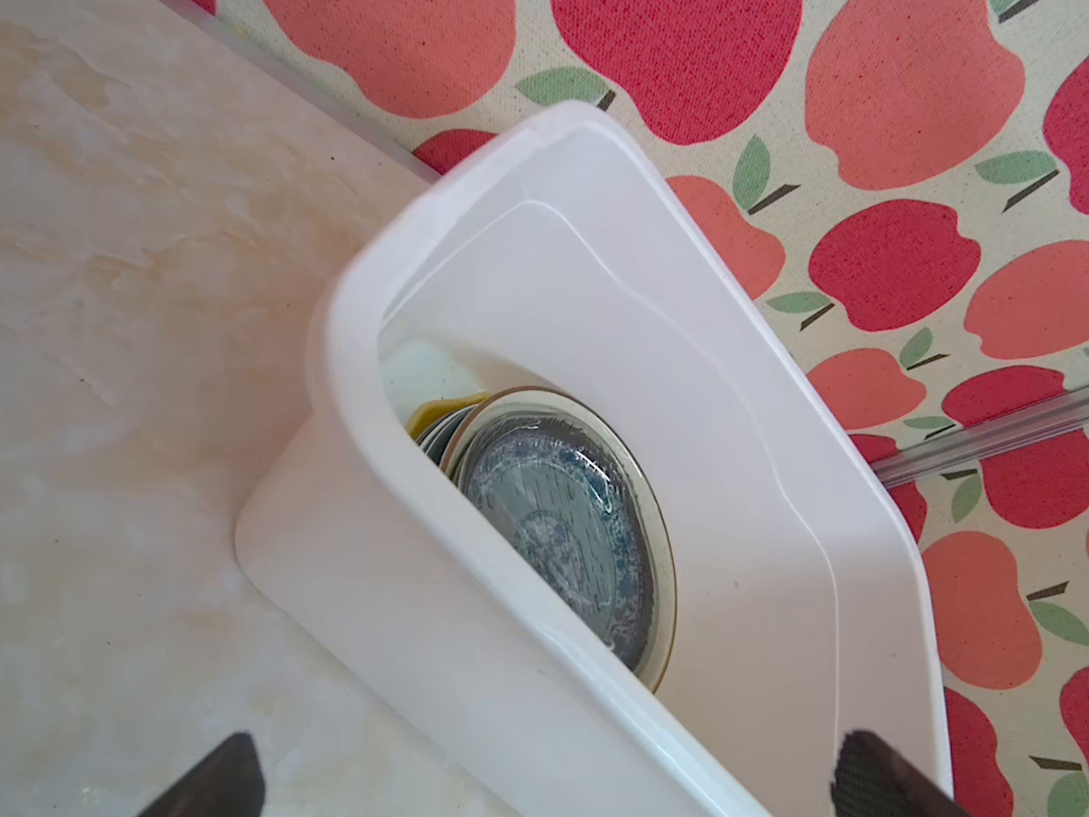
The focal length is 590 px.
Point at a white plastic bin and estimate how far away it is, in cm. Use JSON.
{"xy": [543, 274], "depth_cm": 33.8}
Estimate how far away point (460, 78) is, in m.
0.436
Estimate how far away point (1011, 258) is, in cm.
58.1
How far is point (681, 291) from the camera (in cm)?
32.1
